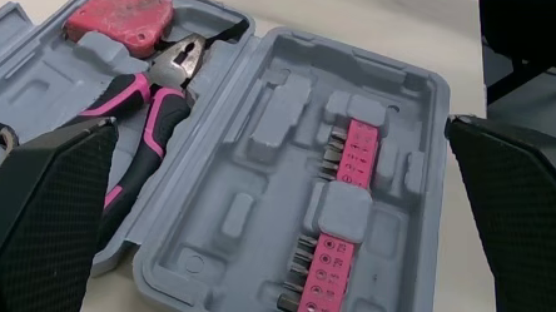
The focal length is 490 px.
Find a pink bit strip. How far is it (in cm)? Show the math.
Pixel: (324, 287)
Endpoints: (306, 284), (345, 294)
Size in pixels = √((345 − 306)² + (294 − 284)²) = 40 px
Real size ≈ 1.7 cm
Distance = focal length × real size / size in pixels = 490 × 1.7 / 40 = 20.8 cm
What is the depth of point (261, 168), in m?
0.25
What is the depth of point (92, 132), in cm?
8.8
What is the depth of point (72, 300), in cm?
7.8
